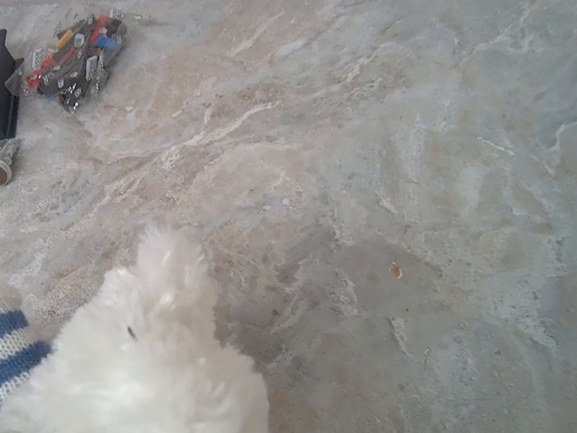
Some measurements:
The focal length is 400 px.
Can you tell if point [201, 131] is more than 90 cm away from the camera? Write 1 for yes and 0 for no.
0

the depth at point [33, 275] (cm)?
Close to 29.6 cm.

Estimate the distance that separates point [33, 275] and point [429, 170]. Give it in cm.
Straight line: 33.1 cm.

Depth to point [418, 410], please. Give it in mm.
It's roughly 259 mm from the lens.

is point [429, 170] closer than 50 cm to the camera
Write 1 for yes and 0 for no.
1

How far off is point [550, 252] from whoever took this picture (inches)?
It's roughly 12.4 in from the lens.

